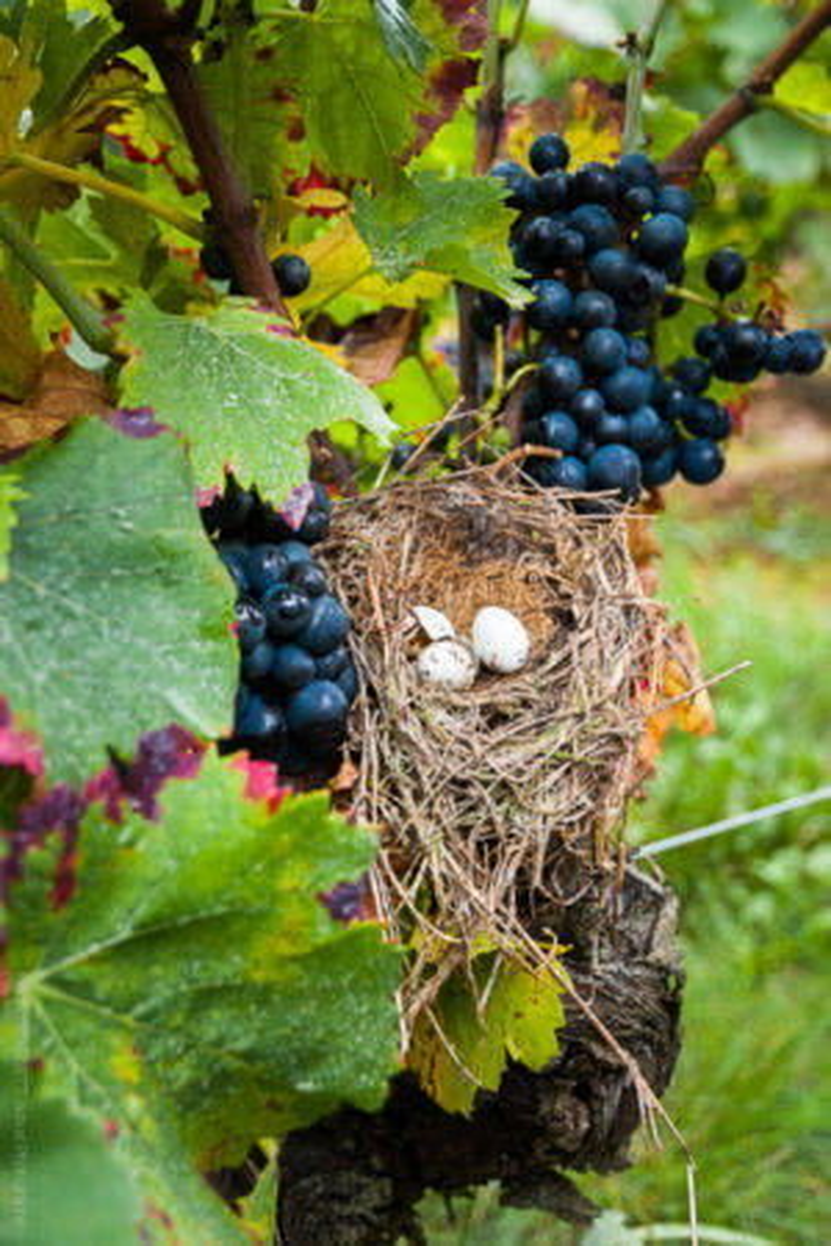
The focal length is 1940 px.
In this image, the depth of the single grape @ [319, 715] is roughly 434 mm.
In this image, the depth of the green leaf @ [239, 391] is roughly 414 mm.
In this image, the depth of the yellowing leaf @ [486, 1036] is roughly 460 mm.
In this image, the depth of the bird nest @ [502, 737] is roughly 482 mm.
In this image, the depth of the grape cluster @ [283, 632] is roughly 431 mm.
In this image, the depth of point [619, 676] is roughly 491 mm.
